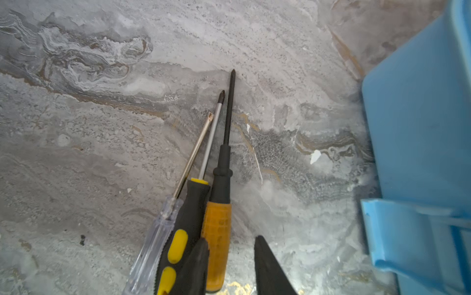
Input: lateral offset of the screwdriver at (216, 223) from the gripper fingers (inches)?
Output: Left by 0.3 in.
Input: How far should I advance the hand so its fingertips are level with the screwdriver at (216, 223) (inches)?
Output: Approx. 0.9 in.
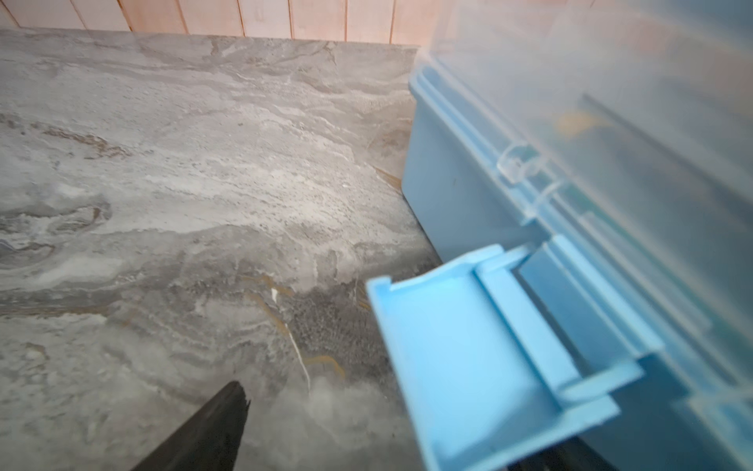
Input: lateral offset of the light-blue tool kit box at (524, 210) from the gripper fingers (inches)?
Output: Right by 2.1 in.
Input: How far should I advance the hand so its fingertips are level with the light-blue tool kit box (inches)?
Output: Approx. 0.9 in.
